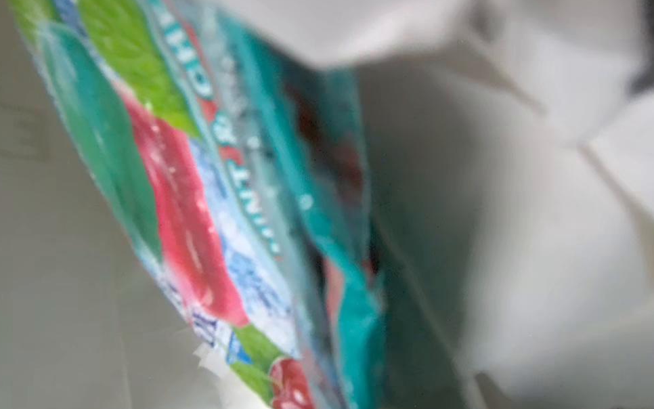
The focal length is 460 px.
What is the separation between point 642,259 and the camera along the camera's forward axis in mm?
62

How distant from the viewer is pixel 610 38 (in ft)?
0.207

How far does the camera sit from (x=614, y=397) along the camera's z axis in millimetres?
67

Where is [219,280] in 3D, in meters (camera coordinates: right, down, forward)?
(-0.021, 0.014, 0.095)

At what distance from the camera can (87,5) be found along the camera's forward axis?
0.277 feet

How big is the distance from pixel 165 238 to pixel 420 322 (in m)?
0.057

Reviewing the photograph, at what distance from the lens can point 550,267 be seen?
7.4 centimetres

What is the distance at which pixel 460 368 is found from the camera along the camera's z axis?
0.090m

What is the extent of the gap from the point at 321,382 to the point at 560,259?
0.147 feet

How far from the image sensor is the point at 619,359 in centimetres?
6.6

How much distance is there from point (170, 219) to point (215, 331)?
26 mm

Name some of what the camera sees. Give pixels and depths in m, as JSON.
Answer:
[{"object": "glossy teal-and-red candy packet", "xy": [175, 194], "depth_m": 0.092}]

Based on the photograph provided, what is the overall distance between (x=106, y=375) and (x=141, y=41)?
0.125m

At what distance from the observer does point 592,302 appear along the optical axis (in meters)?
0.069

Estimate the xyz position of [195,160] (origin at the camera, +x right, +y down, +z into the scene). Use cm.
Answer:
(-2.3, -0.7, 8.3)
